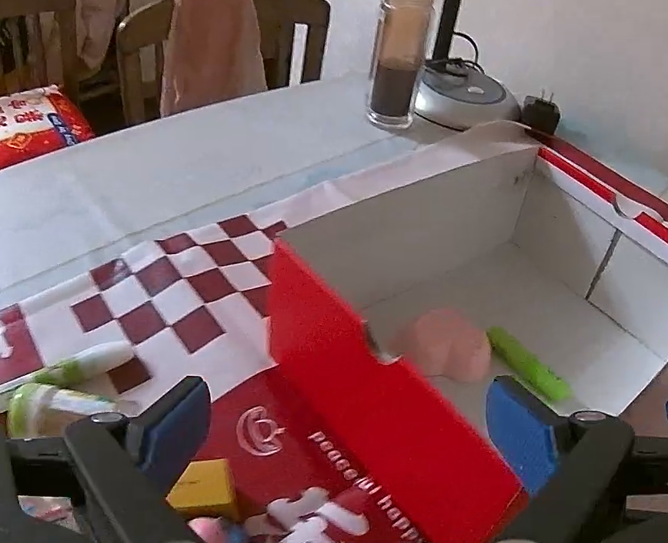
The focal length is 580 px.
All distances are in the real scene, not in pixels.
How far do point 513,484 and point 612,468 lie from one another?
0.568 ft

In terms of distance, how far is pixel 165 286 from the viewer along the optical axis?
1.477 ft

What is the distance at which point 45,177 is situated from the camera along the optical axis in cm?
55.4

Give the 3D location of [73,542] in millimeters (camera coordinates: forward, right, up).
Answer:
(62, -33, -35)

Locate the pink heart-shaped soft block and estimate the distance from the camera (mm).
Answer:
(452, 344), 413 mm

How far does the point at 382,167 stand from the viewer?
635 mm

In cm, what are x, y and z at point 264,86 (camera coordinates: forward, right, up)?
(115.3, -14.6, 38.3)

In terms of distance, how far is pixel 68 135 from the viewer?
100.7 centimetres

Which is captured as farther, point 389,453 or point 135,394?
point 135,394

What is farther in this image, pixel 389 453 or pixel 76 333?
pixel 76 333

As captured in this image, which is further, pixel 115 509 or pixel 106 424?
pixel 106 424

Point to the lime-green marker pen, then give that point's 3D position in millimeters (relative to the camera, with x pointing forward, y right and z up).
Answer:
[529,363], at (412, 146, -70)

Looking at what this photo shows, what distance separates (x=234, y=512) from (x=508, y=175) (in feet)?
1.15

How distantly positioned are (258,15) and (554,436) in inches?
44.54

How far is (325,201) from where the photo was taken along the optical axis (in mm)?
576

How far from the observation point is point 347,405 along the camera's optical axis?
13.51 inches

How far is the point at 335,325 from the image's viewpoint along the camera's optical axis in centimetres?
32.1

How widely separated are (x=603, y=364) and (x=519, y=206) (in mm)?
169

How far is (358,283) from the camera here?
1.416ft

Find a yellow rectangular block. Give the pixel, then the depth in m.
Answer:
(202, 487), 0.308 m
